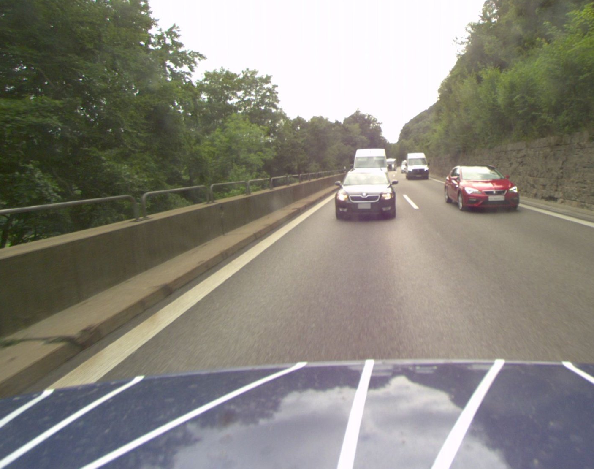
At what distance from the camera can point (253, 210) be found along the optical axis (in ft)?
35.7

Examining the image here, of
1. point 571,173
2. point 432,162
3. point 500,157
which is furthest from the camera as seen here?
point 432,162

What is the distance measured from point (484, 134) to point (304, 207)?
42.7ft

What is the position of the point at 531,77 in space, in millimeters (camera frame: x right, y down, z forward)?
(9848, -6517, 13874)

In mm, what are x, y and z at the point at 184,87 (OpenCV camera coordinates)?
(-6681, -9030, 24076)

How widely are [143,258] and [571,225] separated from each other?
928 cm

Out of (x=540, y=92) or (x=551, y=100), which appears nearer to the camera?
(x=551, y=100)

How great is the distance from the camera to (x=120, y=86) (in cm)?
1388

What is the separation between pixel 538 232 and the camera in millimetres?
7958

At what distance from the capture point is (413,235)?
28.5 feet

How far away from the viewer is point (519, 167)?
1483 cm

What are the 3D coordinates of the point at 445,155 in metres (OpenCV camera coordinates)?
(15.09, -7.90, 36.35)

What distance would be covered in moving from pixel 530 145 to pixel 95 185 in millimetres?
16183

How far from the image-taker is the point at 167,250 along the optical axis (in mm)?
6726

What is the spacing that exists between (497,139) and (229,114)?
2885 cm

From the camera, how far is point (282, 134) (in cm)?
4447

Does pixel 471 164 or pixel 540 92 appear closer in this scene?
pixel 540 92

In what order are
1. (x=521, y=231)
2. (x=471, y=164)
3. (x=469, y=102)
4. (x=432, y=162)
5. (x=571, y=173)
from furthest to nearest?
(x=432, y=162), (x=471, y=164), (x=469, y=102), (x=571, y=173), (x=521, y=231)

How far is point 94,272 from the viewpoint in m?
5.19

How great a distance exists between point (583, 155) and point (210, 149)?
79.3 feet

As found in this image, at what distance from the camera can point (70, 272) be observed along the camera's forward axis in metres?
4.88

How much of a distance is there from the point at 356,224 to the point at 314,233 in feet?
5.19

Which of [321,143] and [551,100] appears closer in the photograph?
[551,100]
